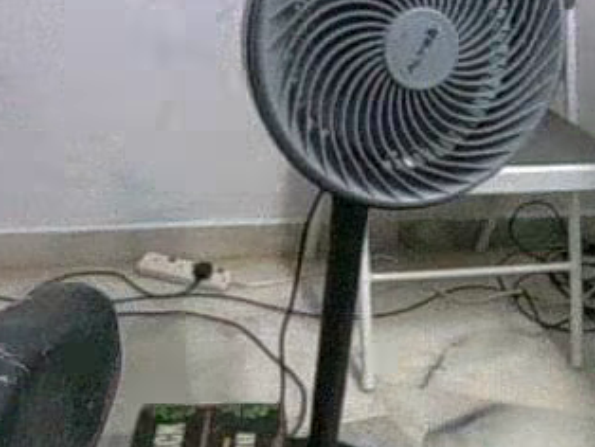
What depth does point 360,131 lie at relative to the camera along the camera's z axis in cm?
61.5

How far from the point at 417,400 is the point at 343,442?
0.171 metres

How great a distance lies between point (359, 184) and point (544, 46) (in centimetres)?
18.6

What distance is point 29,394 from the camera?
0.069 meters

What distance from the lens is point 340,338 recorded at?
2.777 ft

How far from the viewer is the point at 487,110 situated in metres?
0.635

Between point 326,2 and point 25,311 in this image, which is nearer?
point 25,311

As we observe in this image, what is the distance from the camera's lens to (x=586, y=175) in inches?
45.03

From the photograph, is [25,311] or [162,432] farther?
[162,432]

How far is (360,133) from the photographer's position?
61.5cm

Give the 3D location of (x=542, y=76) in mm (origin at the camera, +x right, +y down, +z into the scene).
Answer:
(199, -118, 632)

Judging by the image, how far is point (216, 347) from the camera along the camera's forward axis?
4.180ft

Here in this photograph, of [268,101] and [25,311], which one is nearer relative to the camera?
[25,311]

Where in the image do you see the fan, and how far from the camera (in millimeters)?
(404, 36), 594 millimeters

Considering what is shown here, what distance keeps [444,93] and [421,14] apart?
65 mm

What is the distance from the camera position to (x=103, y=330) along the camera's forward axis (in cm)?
9.4

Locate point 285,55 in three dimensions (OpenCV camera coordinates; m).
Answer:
(-0.009, -0.123, 0.582)

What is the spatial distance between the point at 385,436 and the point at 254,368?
0.242 meters
